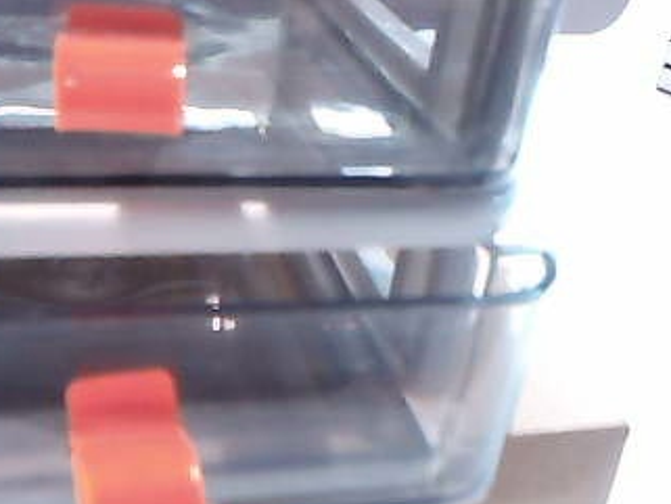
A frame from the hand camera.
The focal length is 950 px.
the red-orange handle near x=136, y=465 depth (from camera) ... 0.155 metres
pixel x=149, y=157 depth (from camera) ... 0.146 metres
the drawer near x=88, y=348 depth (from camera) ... 0.159 metres
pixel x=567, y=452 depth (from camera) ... 0.203 metres
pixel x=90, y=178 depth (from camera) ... 0.146 metres
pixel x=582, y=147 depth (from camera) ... 0.627 metres
